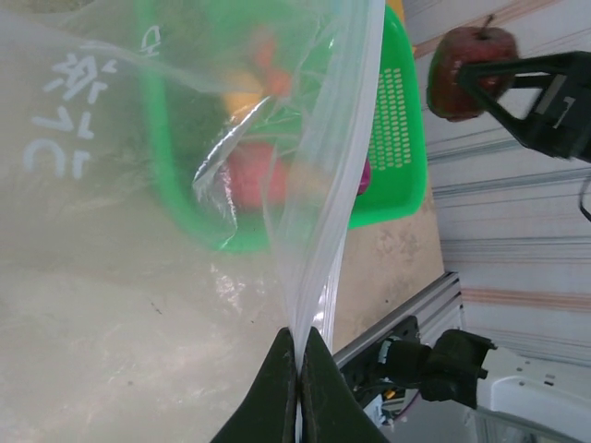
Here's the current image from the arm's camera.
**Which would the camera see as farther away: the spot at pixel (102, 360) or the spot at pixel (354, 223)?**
spot at pixel (354, 223)

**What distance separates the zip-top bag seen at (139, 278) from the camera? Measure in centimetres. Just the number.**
31.0

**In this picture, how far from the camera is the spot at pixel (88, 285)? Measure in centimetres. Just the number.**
28.2

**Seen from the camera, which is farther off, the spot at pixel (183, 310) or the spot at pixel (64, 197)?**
spot at pixel (183, 310)

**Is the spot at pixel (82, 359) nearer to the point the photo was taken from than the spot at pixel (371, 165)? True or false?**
True.

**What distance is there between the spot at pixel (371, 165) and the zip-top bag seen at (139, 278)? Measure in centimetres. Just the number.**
33.1

